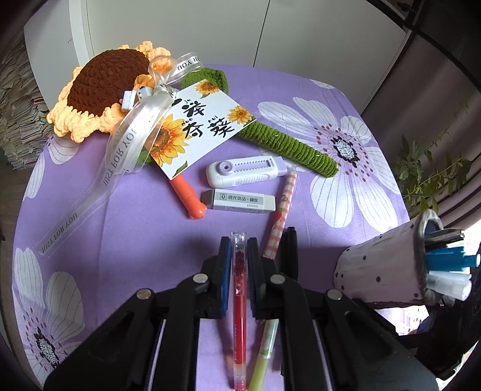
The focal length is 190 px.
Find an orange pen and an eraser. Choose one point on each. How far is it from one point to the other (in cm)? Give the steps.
Orange pen: at (188, 197), depth ≈ 15.2 cm
Eraser: at (237, 201), depth ≈ 15.9 cm
Difference across the image ≈ 4.2 cm
Depth difference = 15.9 - 15.2 = 0.7 cm
Total distance = sqrt(difference across the image^2 + depth difference^2) = sqrt(4.2^2 + 0.7^2) = 4.3 cm
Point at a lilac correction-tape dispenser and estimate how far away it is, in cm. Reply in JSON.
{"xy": [245, 170], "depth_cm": 17.0}
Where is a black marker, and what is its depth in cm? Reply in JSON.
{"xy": [290, 253], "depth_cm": 14.7}
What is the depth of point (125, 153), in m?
0.13
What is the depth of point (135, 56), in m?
0.16
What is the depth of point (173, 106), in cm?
17.1
